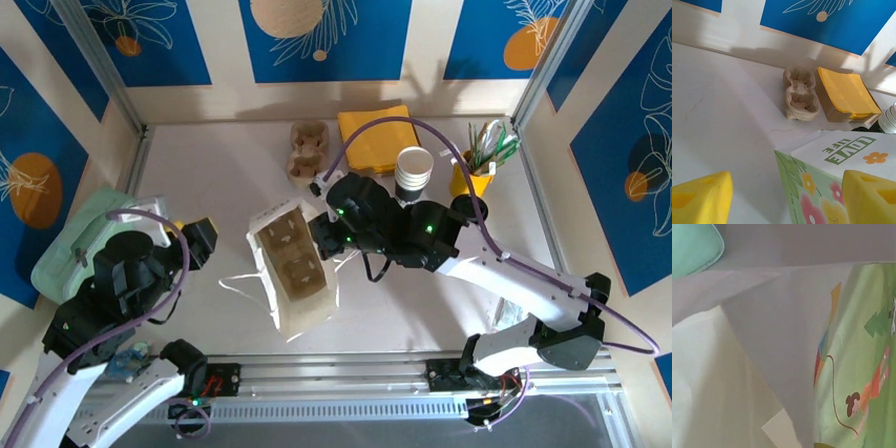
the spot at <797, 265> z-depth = 508 mm
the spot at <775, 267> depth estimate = 520 mm
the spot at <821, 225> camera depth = 525 mm
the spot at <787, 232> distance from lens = 542 mm
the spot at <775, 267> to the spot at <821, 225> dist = 103 mm
